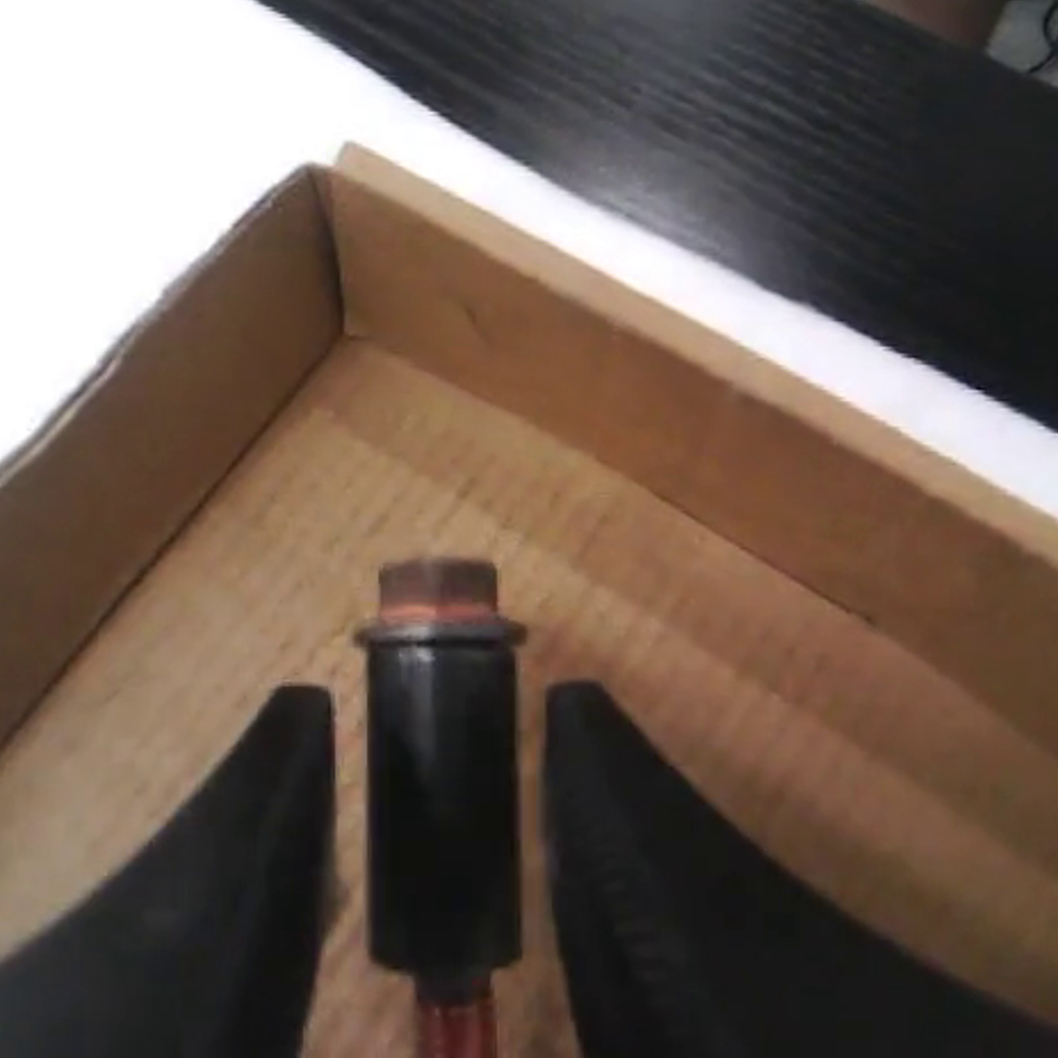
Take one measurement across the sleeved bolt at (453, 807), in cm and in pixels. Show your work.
True span ≈ 1.5 cm
Opposite edges: (368, 807), (518, 807)
Span in pixels = 518 - 368 = 150 px
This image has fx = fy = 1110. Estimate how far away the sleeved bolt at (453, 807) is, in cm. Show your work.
Distance = focal length · true span / span in pixels = 1110 · 1.5 / 150 = 11.1 cm
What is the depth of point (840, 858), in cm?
15.7
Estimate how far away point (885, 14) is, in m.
0.218
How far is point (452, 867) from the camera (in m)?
0.106
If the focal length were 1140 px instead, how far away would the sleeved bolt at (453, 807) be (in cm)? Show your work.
Distance = focal length · true span / span in pixels = 1140 · 1.5 / 150 = 11.4 cm
